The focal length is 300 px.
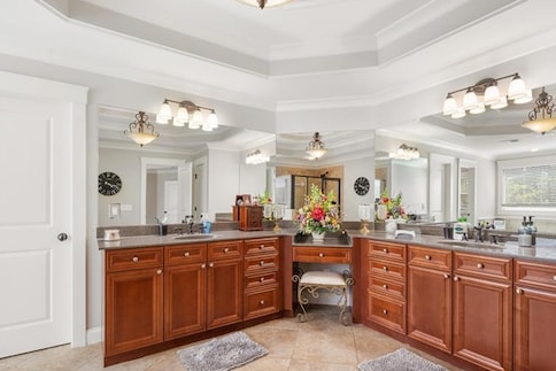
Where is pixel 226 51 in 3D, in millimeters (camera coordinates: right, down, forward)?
(-492, -1289, 2941)

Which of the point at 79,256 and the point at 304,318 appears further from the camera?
the point at 304,318

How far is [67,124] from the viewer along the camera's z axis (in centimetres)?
270

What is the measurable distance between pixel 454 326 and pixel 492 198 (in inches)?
51.0

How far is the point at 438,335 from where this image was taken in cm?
237

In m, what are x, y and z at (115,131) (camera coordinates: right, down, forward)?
(-1.57, -0.51, 2.91)

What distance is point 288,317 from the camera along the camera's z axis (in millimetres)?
3240

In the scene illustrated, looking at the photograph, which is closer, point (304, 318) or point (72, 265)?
point (72, 265)

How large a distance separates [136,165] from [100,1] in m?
1.39

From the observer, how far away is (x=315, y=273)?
125 inches

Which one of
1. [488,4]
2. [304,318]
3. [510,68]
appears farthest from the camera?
[304,318]

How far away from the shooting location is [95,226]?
2743 mm

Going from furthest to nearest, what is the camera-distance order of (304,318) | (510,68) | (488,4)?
1. (304,318)
2. (510,68)
3. (488,4)

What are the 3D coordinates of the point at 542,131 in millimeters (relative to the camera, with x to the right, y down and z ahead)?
(2173, -436, 2418)

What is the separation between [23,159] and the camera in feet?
8.36

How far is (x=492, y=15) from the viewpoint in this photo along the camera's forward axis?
2085mm

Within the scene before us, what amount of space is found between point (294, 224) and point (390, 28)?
92.9 inches

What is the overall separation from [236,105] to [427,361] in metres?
3.23

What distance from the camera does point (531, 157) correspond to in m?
2.58

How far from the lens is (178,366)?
2270mm

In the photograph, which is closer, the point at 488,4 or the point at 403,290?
the point at 488,4

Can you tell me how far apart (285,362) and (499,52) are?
3.14m

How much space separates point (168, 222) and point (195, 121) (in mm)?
1132
